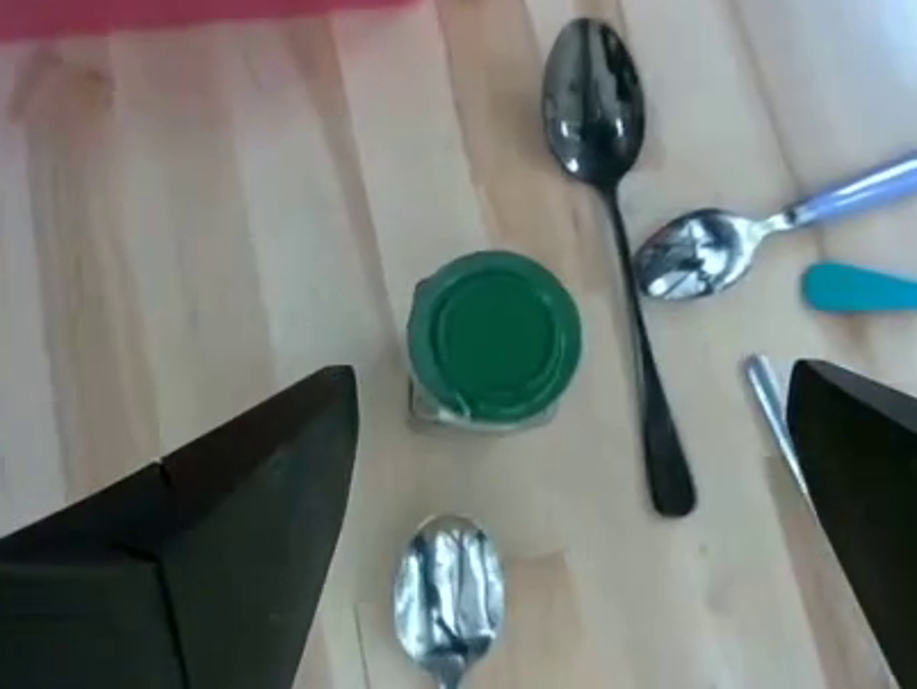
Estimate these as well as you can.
2.3 cm: is the green-lidded jar wider than that? Yes or no?
yes

I want to know how far the green-lidded jar is from the camera.
From the viewpoint of this photo, the green-lidded jar is 18.6 cm away.

